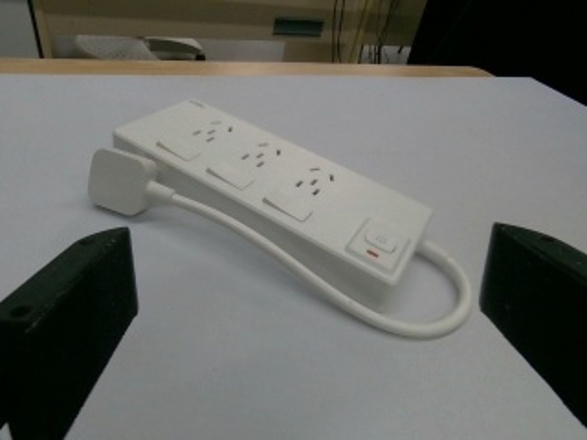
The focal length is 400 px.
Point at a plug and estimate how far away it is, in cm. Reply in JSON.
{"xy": [123, 187], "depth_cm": 23.8}
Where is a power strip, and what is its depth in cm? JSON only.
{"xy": [347, 224], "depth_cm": 23.9}
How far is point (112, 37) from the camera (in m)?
1.82
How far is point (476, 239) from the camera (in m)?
0.29
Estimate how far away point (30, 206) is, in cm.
24.5
